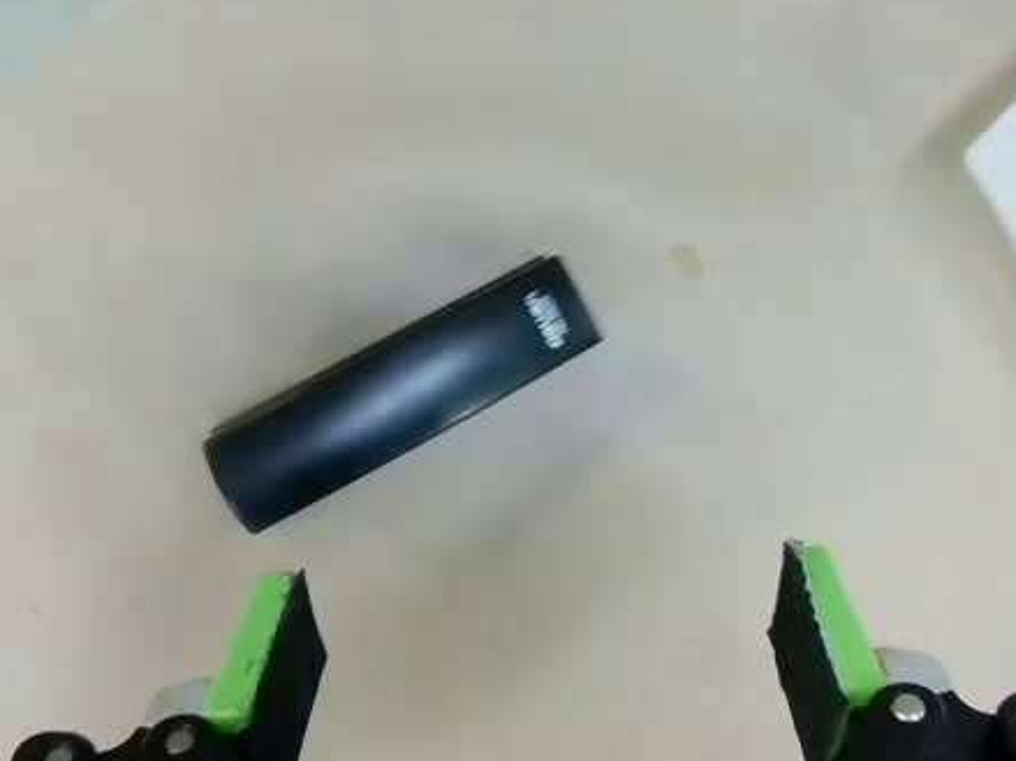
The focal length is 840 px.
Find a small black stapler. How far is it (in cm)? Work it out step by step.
Location: (399, 399)
Opposite edges: (218, 489), (579, 297)
Span in the image = √((579 − 218)² + (489 − 297)²) = 409 px
Physical span ≈ 10.9 cm
Depth = focal length × physical span ÷ span in the image = 840 × 10.9 ÷ 409 = 22.4 cm
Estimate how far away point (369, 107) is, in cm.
26.1
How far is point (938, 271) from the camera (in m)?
0.278
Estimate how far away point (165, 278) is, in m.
0.254
